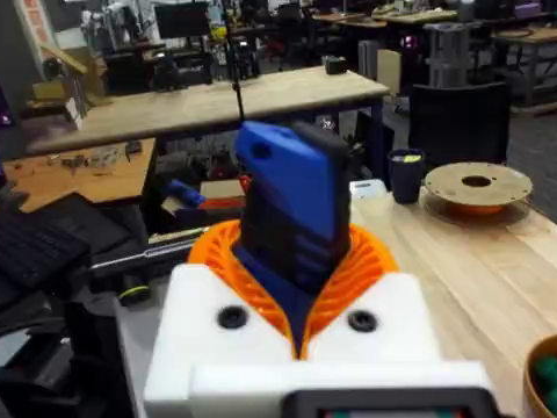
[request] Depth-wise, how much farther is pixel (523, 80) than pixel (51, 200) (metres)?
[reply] 2.52 meters
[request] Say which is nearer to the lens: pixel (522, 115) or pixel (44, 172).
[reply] Pixel (44, 172)
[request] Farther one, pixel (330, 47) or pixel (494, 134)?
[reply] Pixel (330, 47)
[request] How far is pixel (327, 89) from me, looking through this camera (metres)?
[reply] 2.05 meters
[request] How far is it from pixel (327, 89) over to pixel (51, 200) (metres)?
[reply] 1.32 meters
